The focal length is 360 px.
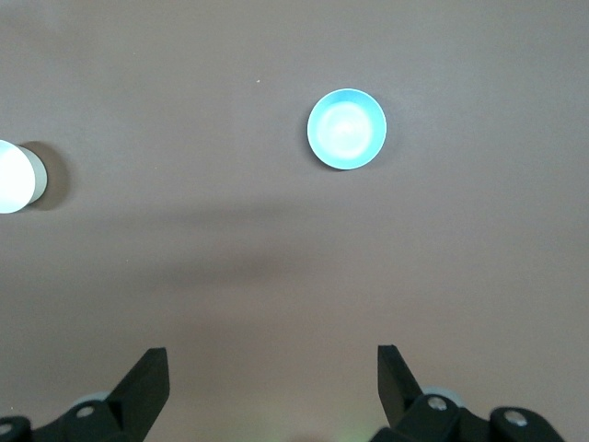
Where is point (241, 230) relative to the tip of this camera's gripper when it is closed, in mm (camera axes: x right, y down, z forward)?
(-85, -45, 459)

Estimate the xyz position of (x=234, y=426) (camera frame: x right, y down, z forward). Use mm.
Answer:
(-123, 402, 695)

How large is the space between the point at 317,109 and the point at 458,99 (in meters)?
0.228

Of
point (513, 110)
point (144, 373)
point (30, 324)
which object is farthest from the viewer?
point (30, 324)

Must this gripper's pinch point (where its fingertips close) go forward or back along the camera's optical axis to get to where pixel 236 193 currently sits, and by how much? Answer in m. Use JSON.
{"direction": "forward", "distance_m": 0.447}

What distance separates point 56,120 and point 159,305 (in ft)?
1.204

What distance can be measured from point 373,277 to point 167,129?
1.423 ft

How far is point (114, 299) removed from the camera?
658mm

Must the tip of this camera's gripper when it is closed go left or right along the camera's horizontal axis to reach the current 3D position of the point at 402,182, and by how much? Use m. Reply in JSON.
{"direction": "right", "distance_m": 0.188}

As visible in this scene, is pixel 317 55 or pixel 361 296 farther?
pixel 361 296

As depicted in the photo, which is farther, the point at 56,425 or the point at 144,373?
the point at 144,373

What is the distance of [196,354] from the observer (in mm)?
670

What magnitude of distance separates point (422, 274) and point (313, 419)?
1.151 feet

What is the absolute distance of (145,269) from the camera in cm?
64.5

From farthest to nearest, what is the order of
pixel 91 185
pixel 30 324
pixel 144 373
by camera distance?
pixel 30 324 > pixel 91 185 > pixel 144 373

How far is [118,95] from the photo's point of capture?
590 mm

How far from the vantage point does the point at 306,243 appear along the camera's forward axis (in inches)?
24.46

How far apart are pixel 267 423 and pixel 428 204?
20.23 inches

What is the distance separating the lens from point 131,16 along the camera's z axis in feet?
1.857

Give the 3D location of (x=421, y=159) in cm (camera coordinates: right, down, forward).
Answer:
(20.7, -10.3, 58.6)

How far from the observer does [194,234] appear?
62.8cm

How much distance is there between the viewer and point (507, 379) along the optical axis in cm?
64.9

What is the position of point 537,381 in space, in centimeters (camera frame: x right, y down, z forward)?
(44.3, 29.2, 64.7)

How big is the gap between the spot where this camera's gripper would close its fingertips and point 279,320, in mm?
501

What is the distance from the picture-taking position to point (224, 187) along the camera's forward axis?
610 mm

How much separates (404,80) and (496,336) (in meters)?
0.476

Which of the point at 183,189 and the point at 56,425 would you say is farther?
the point at 183,189
